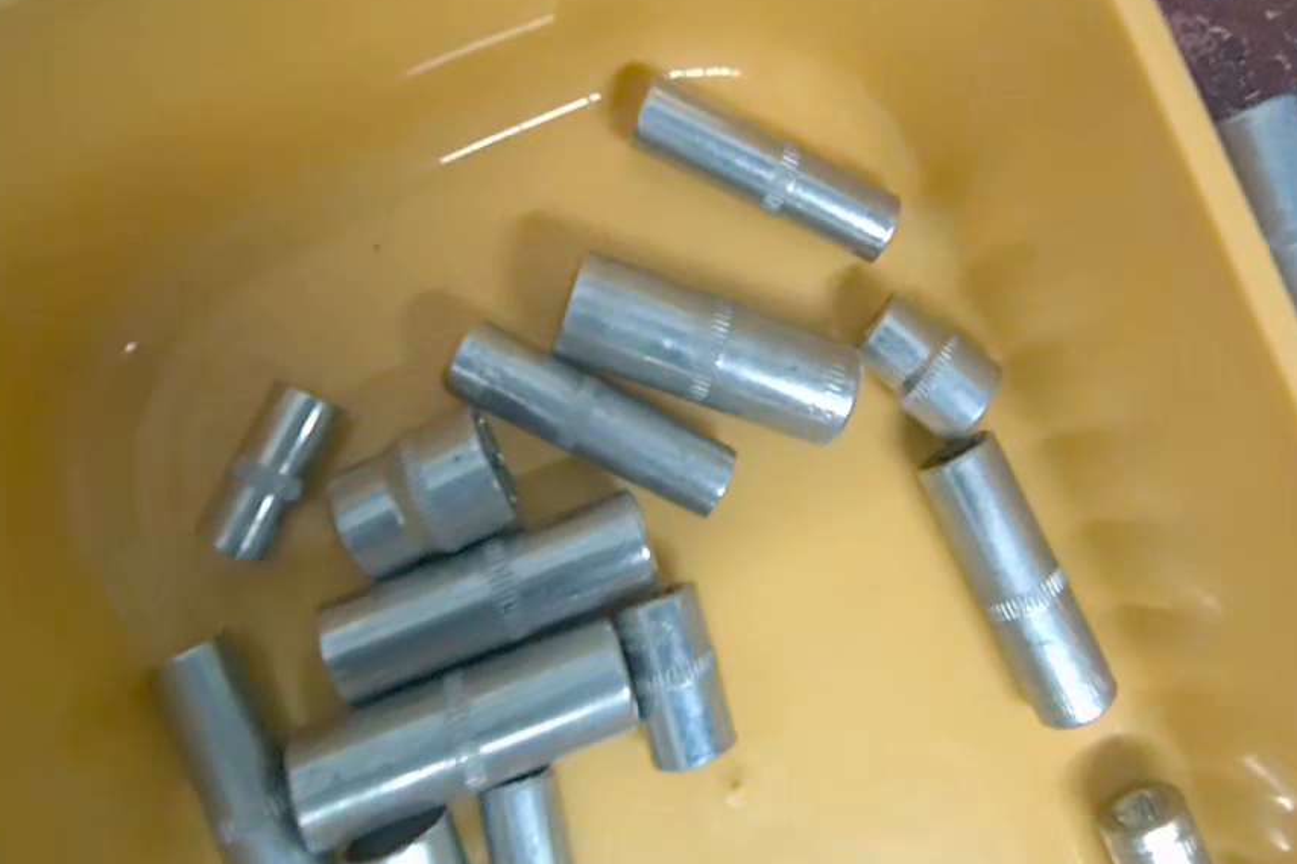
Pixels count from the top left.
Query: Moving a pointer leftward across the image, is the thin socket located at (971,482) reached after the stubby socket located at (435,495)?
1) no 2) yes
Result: 1
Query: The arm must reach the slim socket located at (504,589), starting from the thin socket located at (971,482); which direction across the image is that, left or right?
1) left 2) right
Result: 1
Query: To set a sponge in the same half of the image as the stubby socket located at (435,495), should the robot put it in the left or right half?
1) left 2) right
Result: 1
